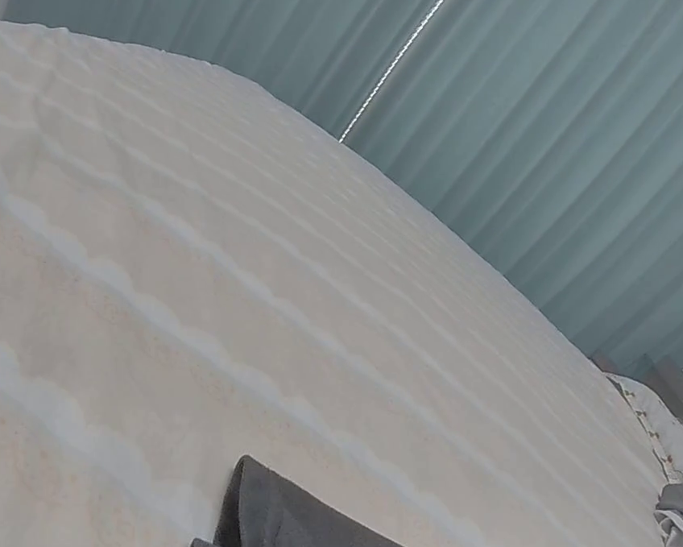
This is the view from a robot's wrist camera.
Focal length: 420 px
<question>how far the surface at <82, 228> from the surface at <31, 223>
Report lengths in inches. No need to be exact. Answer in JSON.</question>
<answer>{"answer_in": 1}</answer>
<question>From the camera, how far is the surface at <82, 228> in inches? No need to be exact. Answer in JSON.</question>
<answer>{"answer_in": 8}</answer>
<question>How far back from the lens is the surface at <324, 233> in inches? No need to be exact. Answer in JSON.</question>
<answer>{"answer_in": 17}</answer>
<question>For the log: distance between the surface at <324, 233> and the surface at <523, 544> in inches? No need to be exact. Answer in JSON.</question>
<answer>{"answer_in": 13}</answer>
